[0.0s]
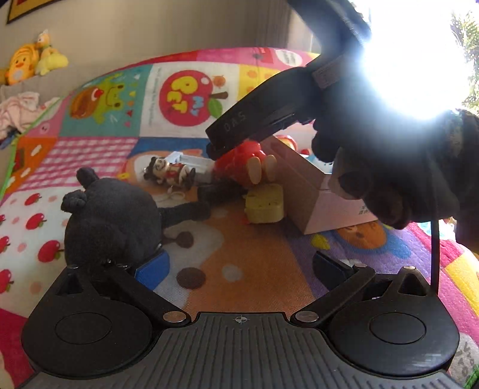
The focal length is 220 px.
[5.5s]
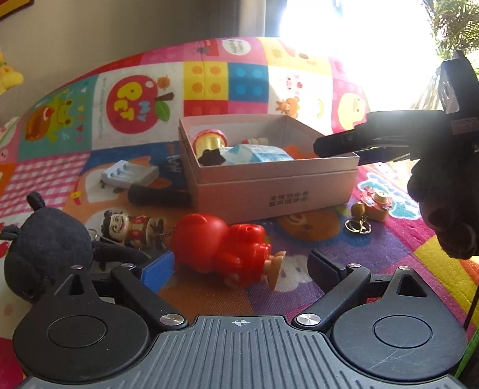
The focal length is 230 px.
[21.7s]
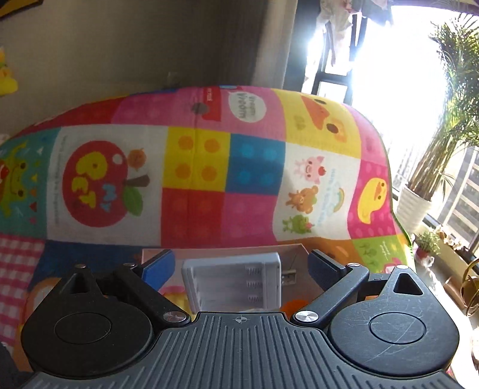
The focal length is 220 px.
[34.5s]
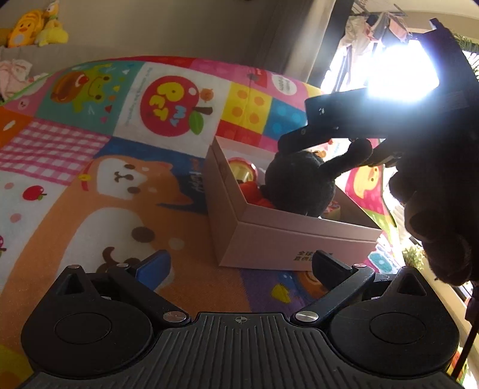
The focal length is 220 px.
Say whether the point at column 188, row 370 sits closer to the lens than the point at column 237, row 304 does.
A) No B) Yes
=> B
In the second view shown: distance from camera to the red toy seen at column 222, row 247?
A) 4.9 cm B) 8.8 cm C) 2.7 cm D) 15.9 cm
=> D
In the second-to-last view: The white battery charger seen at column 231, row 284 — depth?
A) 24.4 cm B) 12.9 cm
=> B
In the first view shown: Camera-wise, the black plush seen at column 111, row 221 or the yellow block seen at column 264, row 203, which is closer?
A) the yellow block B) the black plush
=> B
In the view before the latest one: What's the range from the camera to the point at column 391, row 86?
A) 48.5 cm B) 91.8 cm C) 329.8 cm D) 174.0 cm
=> D
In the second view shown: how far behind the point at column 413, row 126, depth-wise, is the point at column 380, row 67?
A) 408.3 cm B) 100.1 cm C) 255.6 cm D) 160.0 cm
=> D
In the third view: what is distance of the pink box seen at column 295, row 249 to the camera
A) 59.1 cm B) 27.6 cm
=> B
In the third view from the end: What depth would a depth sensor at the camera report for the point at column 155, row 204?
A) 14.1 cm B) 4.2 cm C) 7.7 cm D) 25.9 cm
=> D
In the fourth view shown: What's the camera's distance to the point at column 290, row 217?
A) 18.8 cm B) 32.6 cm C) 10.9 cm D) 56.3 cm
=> A
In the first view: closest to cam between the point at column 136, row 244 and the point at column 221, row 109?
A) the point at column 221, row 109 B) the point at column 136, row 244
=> B
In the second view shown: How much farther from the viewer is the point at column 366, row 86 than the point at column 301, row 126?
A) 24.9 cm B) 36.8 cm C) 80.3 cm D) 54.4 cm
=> A
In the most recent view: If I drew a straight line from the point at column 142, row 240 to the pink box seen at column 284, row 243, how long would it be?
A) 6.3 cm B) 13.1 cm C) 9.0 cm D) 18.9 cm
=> B
